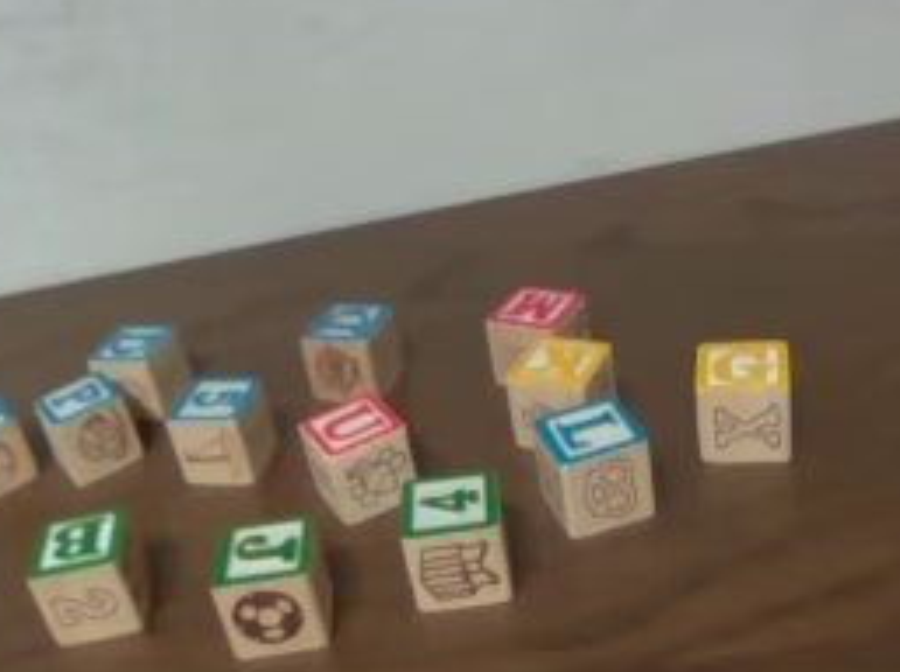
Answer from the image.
- Is the width of the fish-picture cube near (593, 453) above 0.06m?
- no
